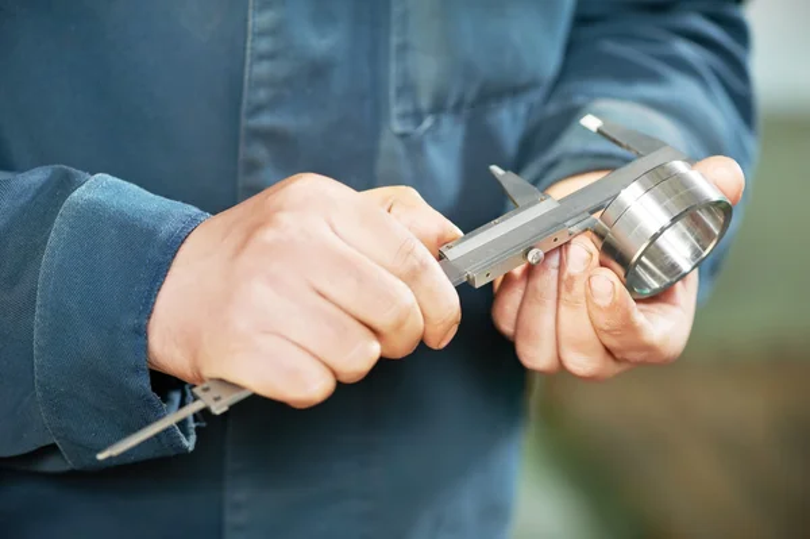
Estimate depth: the cylindrical metal part @ (663, 227).
a: 279 mm
b: 512 mm
b: 512 mm
Which is further off, pixel (336, 93) or the jacket cuff @ (107, 320)?
a: the jacket cuff @ (107, 320)
b: pixel (336, 93)
b: pixel (336, 93)
Compute the depth of the vernier caliper @ (627, 239) in camera coordinates.
a: 1055 mm
b: 4411 mm
c: 516 mm
d: 2157 mm
c: 516 mm
Tell me which of pixel (197, 283) and pixel (471, 110) sits nearer to the lens.
a: pixel (197, 283)
b: pixel (471, 110)
a: pixel (197, 283)
What is the distance between the camera and pixel (11, 404)?
a: 517 mm
b: 921 mm
c: 291 mm
a: 517 mm
Find the real distance, not the image one, between the vernier caliper @ (627, 239) and the cylindrical metal part @ (663, 227).
16 mm
